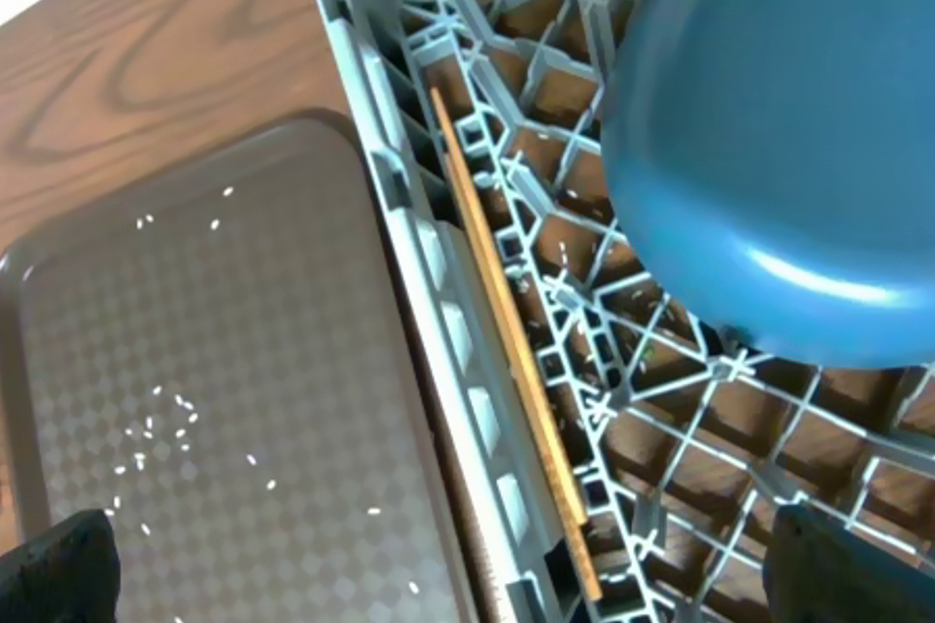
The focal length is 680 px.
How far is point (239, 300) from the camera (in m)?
0.42
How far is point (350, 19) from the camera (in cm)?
32.3
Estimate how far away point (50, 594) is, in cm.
7.3
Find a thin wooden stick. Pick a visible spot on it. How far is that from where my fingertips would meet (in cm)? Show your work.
Where the fingertips would meet: at (445, 566), depth ≈ 9.5 cm
Thin wooden stick: at (566, 495), depth ≈ 32.6 cm
Forward = object depth - fingertip depth = 32.6 - 9.5 = 23.1 cm
Right of the fingertips ≈ 5.8 cm
Down from the fingertips ≈ 5.1 cm
Total distance = √(forward² + right² + down²) = √(23.1² + 5.8² + 5.1²) = 24.4 cm
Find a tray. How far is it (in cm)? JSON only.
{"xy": [215, 412], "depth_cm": 42.0}
